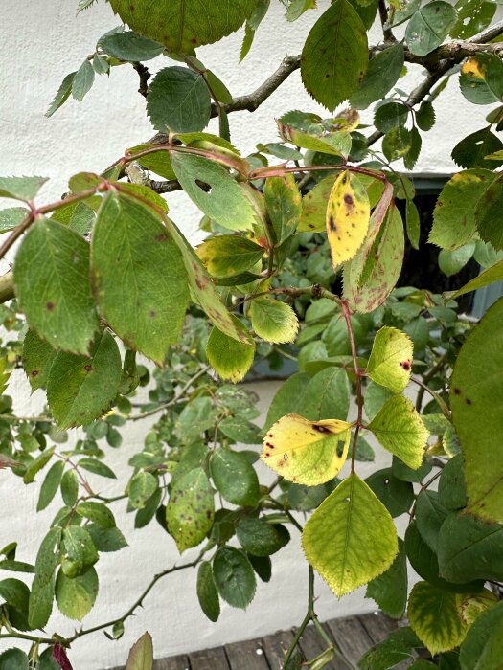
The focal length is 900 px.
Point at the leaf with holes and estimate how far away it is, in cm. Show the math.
Position in the image: (139, 277)
Edge pixels: (118, 194), (160, 363)
Apparent span = sqrt((160 - 118)^2 + (363 - 194)^2) = 174 px
Physical span ≈ 5.3 cm
Distance = focal length * physical span / apparent span = 900 * 5.3 / 174 = 27.4 cm
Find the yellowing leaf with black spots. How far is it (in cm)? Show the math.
Position in the image: (350, 537)
Edge pixels: (342, 594), (357, 477)
Apparent span = sqrt((357 - 342)^2 + (594 - 477)^2) = 118 px
Physical span ≈ 4.4 cm
Distance = focal length * physical span / apparent span = 900 * 4.4 / 118 = 33.6 cm
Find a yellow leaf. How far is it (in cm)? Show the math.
Position in the image: (347, 217)
Edge pixels: (343, 262), (350, 172)
Apparent span = sqrt((350 - 343)^2 + (262 - 172)^2) = 90 px
Physical span ≈ 3.5 cm
Distance = focal length * physical span / apparent span = 900 * 3.5 / 90 = 35.0 cm
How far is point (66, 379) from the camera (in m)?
0.34
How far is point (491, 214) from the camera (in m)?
0.39
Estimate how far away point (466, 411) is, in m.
0.28
